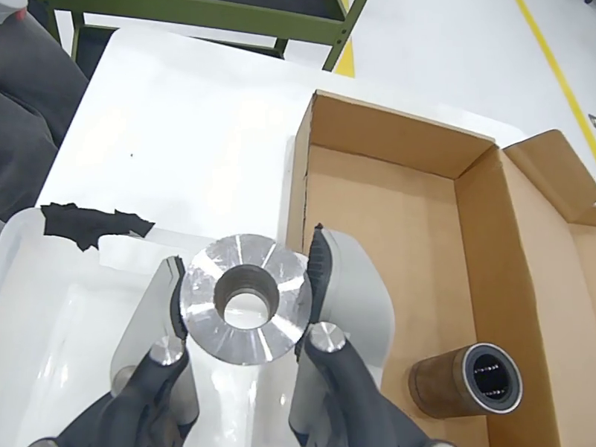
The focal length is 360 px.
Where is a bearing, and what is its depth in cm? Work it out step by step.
Location: (460, 382)
Edge pixels: (408, 384), (520, 376)
Size in pixels = √((520 − 408)² + (384 − 376)²) = 112 px
Real size ≈ 8.6 cm
Depth = focal length × real size / size in pixels = 360 × 8.6 / 112 = 27.6 cm
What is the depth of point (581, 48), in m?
2.203
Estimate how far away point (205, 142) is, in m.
0.384
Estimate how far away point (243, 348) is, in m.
0.105
